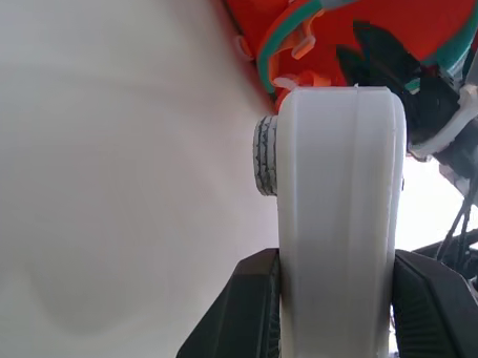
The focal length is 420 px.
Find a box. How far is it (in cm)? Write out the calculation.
Location: (340, 186)
Endpoints: (280, 254), (393, 258)
Span in pixels = √((393 - 280)² + (258 - 254)²) = 113 px
True span ≈ 2.3 cm
Distance = focal length × true span / span in pixels = 420 × 2.3 / 113 = 8.5 cm
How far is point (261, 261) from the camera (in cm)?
8.6
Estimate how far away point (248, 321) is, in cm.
6.7
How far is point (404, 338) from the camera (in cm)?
8.0
